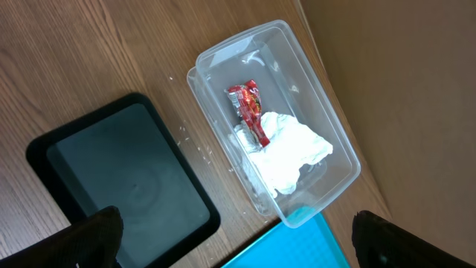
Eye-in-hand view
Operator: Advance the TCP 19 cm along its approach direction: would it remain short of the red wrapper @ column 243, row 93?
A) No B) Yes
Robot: B
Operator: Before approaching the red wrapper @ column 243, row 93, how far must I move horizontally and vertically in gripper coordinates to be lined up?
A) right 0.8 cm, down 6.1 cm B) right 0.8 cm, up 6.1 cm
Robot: A
